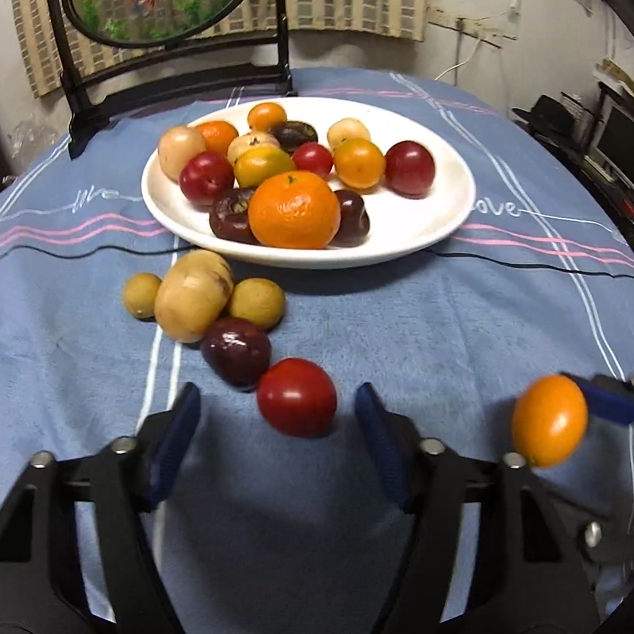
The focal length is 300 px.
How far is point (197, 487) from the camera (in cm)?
10.8
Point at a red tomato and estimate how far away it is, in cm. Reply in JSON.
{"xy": [310, 157], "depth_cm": 19.5}
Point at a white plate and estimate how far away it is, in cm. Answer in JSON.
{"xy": [405, 225], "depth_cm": 18.2}
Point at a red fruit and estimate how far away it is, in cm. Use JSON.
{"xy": [297, 395], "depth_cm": 10.6}
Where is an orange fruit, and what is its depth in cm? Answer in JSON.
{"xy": [294, 210], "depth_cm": 12.7}
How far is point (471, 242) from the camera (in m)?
0.176
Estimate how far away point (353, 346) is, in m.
0.143
